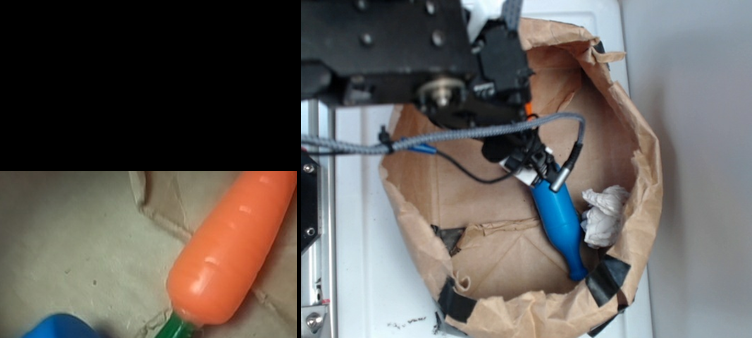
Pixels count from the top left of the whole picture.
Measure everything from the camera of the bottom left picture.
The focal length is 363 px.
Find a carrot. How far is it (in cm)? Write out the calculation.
Pixel: (243, 233)
Edge pixels: (197, 231), (259, 269)
Apparent size = sqrt((259 - 197)^2 + (269 - 231)^2) = 73 px
True size: about 2.7 cm
Distance from the camera = focal length * true size / apparent size = 363 * 2.7 / 73 = 13.4 cm
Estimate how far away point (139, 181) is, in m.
0.14
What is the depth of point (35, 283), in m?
0.16
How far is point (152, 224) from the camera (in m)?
0.16
